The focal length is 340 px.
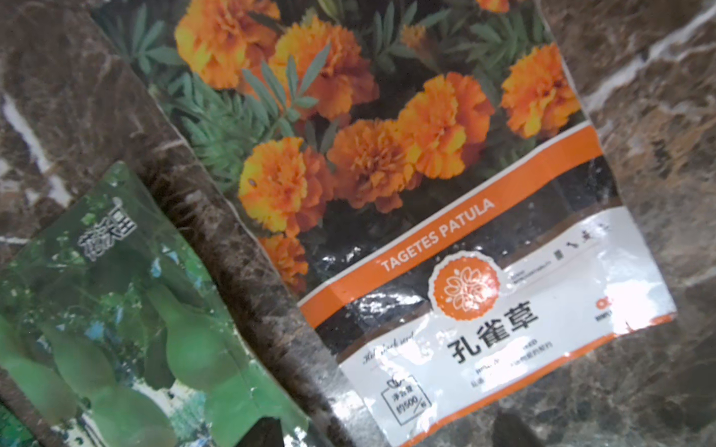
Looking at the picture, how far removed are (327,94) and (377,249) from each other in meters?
0.05

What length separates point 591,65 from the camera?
0.10m

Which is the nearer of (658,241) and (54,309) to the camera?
(658,241)

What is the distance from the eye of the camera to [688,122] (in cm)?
9.7

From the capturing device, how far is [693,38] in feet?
0.30

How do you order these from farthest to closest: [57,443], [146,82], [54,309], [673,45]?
1. [57,443]
2. [54,309]
3. [146,82]
4. [673,45]

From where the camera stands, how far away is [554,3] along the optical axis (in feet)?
0.32

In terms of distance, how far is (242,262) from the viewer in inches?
5.20

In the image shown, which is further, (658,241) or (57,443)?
(57,443)

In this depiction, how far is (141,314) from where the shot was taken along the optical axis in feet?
0.46

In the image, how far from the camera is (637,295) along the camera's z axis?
0.10 meters

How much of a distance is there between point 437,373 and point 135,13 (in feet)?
0.50

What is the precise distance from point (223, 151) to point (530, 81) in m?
0.10

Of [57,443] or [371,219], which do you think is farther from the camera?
[57,443]

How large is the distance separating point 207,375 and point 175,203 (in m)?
0.07

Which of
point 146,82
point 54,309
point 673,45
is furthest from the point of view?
point 54,309

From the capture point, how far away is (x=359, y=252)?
0.12m

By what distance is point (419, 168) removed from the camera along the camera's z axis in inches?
4.44

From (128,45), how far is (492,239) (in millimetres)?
132

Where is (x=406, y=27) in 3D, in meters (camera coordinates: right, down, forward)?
(0.015, -0.055, 0.105)

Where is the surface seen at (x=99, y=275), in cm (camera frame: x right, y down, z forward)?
(-9.8, 1.9, 13.9)

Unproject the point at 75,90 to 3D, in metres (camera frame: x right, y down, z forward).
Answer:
(-0.096, -0.042, 0.128)

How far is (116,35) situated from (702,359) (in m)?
0.23
